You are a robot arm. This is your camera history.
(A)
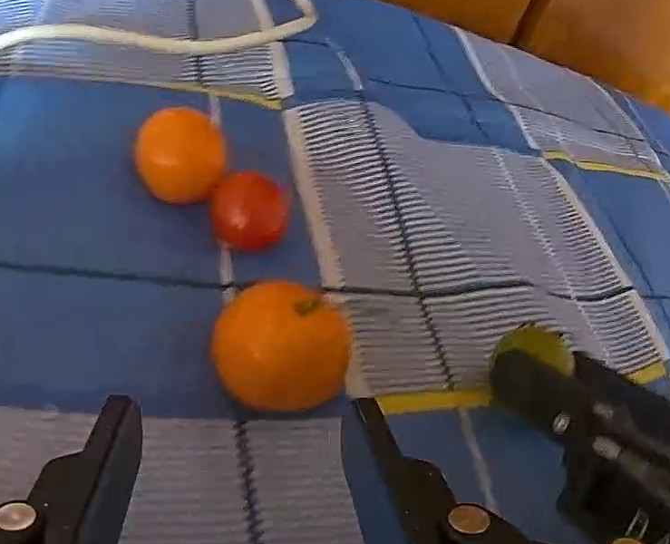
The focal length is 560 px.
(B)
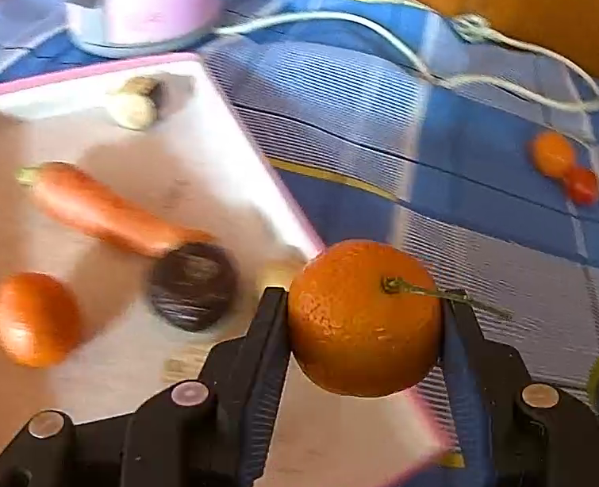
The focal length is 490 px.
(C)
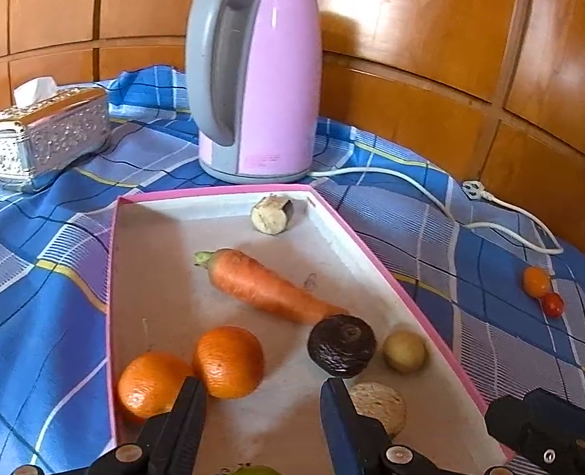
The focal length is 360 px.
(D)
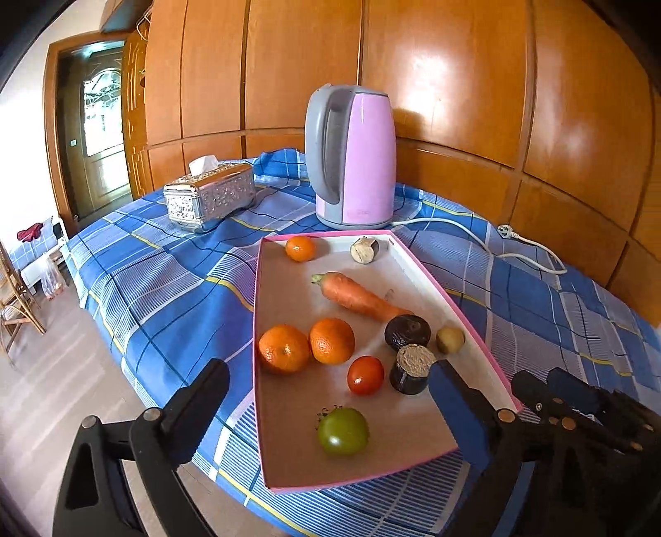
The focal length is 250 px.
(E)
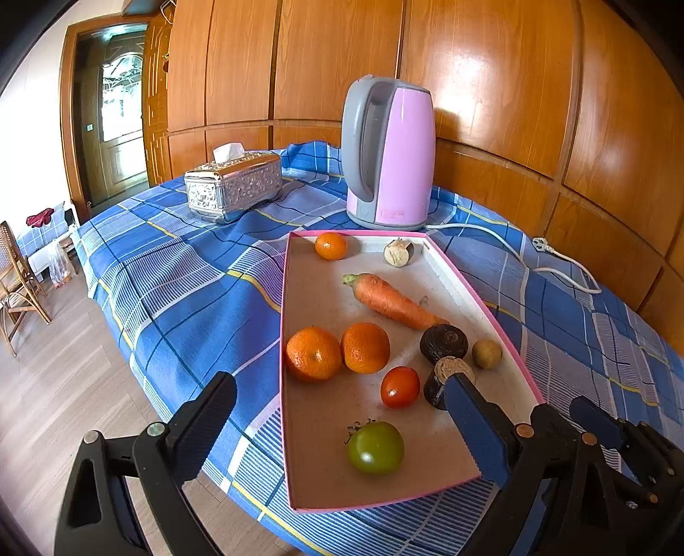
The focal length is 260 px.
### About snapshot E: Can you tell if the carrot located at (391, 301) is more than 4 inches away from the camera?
yes

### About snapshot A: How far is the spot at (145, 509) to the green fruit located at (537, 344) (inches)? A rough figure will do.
about 5 inches

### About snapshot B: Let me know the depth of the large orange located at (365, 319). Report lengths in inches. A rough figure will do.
about 4 inches

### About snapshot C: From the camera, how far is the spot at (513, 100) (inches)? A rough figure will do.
about 18 inches

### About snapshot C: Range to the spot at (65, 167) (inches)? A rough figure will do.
about 15 inches

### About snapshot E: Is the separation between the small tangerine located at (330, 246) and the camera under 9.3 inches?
no

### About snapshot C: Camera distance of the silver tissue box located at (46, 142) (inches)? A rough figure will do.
about 13 inches

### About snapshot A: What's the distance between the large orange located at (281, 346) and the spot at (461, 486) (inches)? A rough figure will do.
about 3 inches

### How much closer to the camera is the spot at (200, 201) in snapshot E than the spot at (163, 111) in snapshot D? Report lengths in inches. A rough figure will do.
13 inches

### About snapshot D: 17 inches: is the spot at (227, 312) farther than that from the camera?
no

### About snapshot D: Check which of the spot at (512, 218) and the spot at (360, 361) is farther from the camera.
the spot at (512, 218)

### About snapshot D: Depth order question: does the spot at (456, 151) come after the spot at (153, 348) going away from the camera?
yes

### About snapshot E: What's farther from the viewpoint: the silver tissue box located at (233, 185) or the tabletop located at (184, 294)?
the silver tissue box

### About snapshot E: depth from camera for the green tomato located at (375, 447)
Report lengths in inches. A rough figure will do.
about 5 inches

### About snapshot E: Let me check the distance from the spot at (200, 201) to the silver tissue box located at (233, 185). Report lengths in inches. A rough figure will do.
about 3 inches

